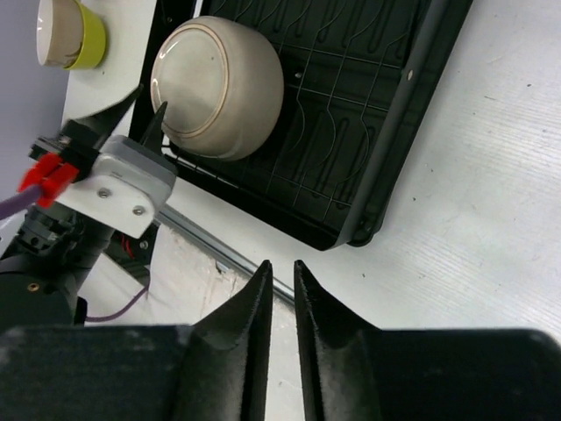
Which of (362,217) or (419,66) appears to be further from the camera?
(362,217)

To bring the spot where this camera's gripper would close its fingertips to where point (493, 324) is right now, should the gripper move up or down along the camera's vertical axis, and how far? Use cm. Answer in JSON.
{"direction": "down", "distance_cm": 8.4}

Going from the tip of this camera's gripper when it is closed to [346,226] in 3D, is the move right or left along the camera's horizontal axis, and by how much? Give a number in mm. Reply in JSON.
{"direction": "right", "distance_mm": 50}

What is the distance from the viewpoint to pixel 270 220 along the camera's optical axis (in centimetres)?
32.2

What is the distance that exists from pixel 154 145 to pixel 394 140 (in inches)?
8.38

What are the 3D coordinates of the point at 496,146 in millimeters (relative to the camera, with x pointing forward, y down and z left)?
(305, -63, -187)

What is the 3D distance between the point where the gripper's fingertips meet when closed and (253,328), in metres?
0.071

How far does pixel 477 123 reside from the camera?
31.2 cm

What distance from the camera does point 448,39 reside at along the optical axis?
27.8cm

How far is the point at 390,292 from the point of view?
0.367 m

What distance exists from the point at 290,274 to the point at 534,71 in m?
0.317

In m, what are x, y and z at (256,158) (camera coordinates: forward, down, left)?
(0.407, -0.068, 0.037)

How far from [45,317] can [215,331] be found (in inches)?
6.93

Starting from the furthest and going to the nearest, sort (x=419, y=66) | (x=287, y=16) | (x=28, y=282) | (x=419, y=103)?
1. (x=287, y=16)
2. (x=419, y=103)
3. (x=419, y=66)
4. (x=28, y=282)

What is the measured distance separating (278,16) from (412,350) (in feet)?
1.380

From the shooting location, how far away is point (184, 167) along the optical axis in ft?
1.400

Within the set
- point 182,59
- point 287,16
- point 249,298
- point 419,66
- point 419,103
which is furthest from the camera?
point 287,16

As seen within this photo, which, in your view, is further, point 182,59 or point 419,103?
point 182,59

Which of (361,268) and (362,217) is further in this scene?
(361,268)

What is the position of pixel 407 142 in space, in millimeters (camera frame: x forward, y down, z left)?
(303, -65, -106)

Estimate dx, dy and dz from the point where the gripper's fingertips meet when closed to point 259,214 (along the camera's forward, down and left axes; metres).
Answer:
(0.181, -0.019, 0.025)

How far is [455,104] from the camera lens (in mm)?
320

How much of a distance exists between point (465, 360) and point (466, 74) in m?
0.348

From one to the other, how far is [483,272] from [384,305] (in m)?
0.104

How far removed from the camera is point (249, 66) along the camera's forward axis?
1.011 feet

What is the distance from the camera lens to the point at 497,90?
0.301 m

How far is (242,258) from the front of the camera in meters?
0.469
